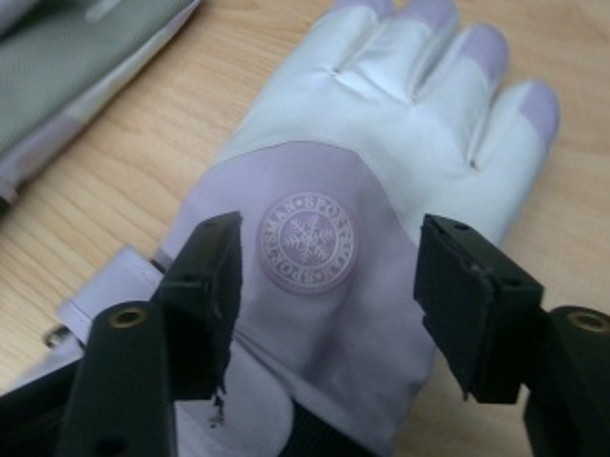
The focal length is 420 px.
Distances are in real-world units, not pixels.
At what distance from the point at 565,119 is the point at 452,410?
0.14 m

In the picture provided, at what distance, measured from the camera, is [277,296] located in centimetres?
10.4

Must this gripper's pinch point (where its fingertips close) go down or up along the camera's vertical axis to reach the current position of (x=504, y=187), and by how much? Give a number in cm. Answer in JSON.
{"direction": "up", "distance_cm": 2.0}

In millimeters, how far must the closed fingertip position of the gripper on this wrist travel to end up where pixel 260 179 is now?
28

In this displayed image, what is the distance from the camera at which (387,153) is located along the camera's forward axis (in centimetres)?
13.9

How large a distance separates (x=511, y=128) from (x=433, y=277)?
0.266ft

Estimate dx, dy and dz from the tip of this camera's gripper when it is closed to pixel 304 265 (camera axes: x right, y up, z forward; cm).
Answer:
(-0.5, -0.4, 0.7)

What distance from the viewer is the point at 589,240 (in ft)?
0.54

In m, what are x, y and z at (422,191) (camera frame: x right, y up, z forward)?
(0.037, 0.012, 0.133)

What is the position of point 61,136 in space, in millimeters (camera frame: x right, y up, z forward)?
(-103, 39, 171)

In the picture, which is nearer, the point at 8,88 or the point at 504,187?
the point at 504,187

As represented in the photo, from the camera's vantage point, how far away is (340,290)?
119 mm

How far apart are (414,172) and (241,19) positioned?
0.450 ft

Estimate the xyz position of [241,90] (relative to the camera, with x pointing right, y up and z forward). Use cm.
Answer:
(-3.0, 6.6, 19.5)

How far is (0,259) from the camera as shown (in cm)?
16.6

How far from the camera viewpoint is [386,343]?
4.00 inches

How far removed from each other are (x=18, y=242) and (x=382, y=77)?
16.1cm

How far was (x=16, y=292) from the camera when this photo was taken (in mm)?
160

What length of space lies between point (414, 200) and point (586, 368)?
0.08 meters

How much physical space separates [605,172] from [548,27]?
3.28 inches

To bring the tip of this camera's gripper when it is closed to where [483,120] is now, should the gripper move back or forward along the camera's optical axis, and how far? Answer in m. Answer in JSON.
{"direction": "forward", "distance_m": 0.037}

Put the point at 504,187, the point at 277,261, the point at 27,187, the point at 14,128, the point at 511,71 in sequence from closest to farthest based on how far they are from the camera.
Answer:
the point at 277,261, the point at 504,187, the point at 14,128, the point at 27,187, the point at 511,71

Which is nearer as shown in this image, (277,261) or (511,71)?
(277,261)

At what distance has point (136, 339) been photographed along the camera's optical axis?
0.197 ft

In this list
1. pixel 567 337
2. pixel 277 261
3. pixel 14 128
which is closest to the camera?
pixel 567 337

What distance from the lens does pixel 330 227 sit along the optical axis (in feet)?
0.40

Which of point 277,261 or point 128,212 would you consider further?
point 128,212
